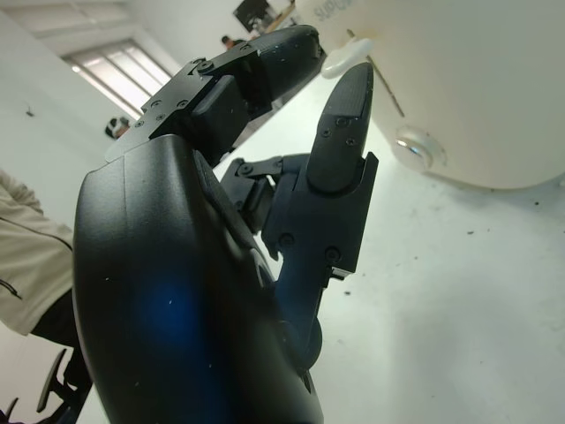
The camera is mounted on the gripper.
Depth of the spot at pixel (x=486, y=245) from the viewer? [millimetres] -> approximately 169 mm
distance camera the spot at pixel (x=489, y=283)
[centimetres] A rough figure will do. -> approximately 16 cm
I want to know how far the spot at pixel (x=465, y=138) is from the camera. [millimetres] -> approximately 154 mm
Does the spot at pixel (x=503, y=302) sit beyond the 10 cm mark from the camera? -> yep
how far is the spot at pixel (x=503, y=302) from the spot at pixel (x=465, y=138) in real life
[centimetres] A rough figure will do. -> approximately 10 cm
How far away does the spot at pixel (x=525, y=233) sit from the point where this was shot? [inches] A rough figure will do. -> approximately 6 in
